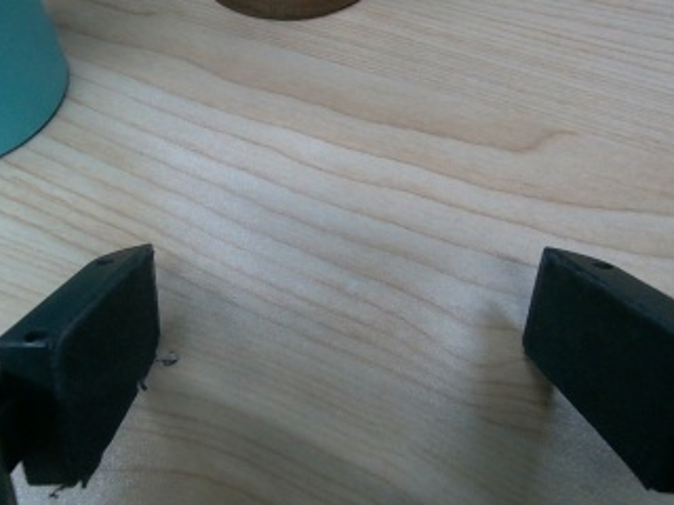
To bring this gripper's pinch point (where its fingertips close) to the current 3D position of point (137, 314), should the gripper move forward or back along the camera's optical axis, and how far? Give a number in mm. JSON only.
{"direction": "back", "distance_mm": 34}

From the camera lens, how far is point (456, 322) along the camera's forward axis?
0.107m

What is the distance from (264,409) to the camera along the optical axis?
0.312 feet

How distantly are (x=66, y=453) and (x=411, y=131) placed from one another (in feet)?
0.367

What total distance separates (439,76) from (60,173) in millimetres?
114

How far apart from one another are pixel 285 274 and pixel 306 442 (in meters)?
0.038

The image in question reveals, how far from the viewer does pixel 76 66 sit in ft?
0.446

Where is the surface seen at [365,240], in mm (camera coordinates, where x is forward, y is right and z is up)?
(115, 7, 3)

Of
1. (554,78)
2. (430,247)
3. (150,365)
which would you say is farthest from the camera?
(554,78)

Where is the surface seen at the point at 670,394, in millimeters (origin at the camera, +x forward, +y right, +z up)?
(64, 44, -19)

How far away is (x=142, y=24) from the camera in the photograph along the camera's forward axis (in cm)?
14.6

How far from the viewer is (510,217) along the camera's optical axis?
0.121 metres

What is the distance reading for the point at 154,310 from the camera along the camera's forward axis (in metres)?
0.086

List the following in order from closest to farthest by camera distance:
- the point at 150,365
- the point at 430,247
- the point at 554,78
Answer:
the point at 150,365 < the point at 430,247 < the point at 554,78

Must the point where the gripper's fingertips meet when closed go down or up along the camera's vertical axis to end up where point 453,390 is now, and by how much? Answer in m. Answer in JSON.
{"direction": "down", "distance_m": 0.023}

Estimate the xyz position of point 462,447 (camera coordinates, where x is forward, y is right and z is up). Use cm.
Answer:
(9.5, 2.5, -4.0)

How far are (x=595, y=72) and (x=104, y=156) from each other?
149mm

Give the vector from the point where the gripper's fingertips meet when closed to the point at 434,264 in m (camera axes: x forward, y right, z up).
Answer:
(0.001, 0.025, 0.004)

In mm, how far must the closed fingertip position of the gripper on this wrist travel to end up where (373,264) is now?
11

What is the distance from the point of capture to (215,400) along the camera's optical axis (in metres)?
0.095

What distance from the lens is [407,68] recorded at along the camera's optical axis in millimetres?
144

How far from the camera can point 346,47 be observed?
0.480ft

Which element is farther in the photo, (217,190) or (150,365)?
(217,190)

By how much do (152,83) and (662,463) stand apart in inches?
5.73

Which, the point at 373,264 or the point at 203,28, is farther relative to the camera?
the point at 203,28

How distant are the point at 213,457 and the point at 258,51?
0.387ft

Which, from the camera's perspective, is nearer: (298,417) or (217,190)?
(298,417)
